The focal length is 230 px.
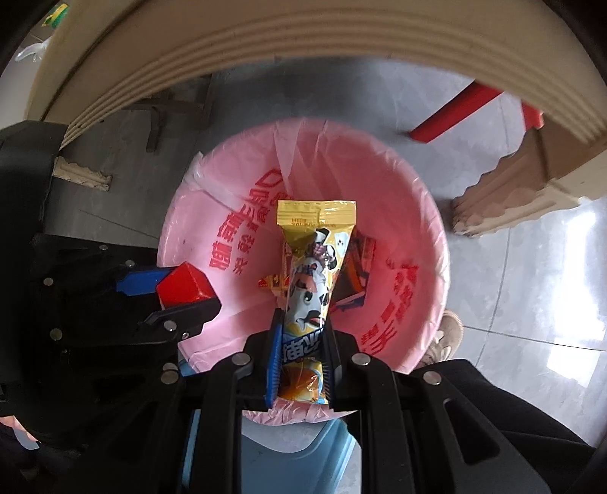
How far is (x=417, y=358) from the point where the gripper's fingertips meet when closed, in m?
0.090

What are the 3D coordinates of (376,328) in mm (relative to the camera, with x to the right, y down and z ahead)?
(84, 79, 240)

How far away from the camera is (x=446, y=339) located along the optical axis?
0.310 metres

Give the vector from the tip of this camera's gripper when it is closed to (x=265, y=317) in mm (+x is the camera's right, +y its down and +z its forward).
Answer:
(-53, 53, 203)

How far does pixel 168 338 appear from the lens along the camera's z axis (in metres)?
0.093

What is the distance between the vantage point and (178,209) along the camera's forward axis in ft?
0.673

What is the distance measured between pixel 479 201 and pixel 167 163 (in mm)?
753

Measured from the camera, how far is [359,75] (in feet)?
1.437

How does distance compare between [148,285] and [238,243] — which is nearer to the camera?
[148,285]

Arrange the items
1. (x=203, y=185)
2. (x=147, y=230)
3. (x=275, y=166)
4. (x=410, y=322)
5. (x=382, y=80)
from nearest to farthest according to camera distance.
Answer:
(x=410, y=322) → (x=203, y=185) → (x=275, y=166) → (x=382, y=80) → (x=147, y=230)

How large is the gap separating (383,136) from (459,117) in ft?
0.576

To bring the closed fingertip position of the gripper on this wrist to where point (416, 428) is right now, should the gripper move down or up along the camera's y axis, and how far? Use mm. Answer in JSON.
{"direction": "down", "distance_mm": 18}

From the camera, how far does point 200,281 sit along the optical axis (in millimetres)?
145

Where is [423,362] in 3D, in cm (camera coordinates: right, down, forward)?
(18.8, 16.1, 29.3)

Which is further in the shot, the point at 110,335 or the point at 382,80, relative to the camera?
the point at 382,80

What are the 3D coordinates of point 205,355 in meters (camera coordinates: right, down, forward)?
(-0.093, 0.097, 0.200)

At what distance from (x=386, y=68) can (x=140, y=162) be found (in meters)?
0.811

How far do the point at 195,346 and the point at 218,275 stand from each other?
0.332 feet

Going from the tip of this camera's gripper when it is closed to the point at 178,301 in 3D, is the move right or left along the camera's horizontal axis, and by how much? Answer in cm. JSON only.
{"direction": "left", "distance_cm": 7.9}

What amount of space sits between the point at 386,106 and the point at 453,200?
253mm

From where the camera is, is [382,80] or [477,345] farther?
[382,80]

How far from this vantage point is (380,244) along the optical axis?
0.971 ft

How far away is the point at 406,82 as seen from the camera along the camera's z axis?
16.06 inches

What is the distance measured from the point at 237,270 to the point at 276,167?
5.97 inches

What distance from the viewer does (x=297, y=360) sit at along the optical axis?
9.8cm

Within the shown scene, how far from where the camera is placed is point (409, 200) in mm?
157

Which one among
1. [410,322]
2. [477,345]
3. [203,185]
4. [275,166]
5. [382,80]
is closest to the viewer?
[410,322]
